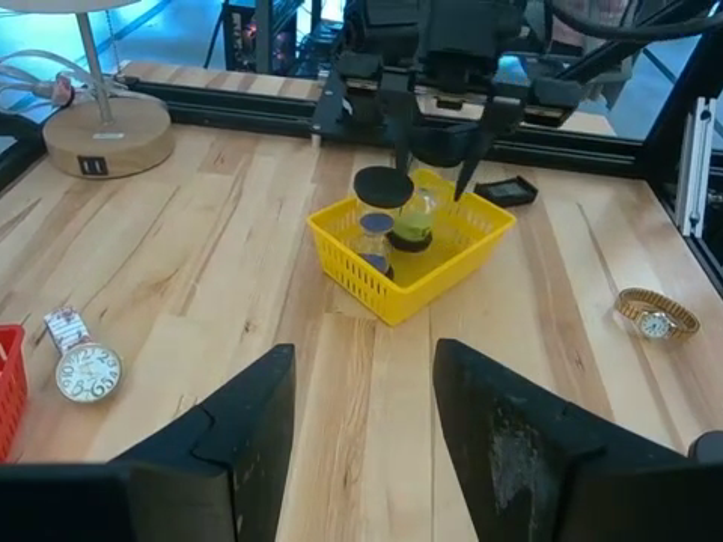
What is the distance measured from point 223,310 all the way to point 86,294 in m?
0.118

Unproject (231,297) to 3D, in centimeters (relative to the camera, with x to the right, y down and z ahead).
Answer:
(-11.1, 2.3, 40.8)

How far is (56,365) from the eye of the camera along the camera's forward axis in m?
0.339

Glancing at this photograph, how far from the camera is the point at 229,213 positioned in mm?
494

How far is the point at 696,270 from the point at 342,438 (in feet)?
1.331

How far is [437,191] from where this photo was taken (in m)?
0.479

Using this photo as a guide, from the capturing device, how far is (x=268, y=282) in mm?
427

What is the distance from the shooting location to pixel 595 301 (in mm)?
456

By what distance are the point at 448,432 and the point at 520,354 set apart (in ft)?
1.054

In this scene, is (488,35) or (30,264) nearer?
(488,35)

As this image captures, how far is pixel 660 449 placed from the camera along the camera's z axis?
0.211ft

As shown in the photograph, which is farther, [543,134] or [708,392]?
[543,134]

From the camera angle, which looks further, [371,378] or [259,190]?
[259,190]

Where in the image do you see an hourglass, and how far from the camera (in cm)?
[417,226], 44.5 cm

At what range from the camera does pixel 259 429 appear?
2.67 inches

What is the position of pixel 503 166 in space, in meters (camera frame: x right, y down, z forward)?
(0.175, -0.130, 0.621)

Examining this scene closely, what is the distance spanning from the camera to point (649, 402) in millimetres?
378

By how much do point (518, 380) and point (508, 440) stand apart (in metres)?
0.015
